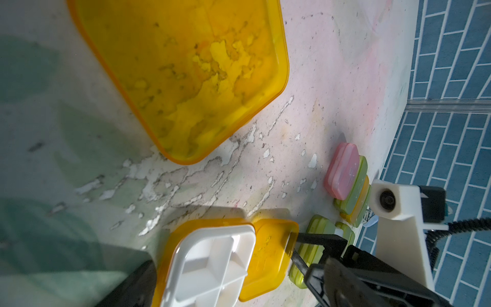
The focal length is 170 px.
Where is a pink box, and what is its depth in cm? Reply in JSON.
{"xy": [340, 178], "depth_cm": 24.1}
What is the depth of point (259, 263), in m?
0.167
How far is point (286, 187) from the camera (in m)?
0.178
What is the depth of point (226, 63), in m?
0.096
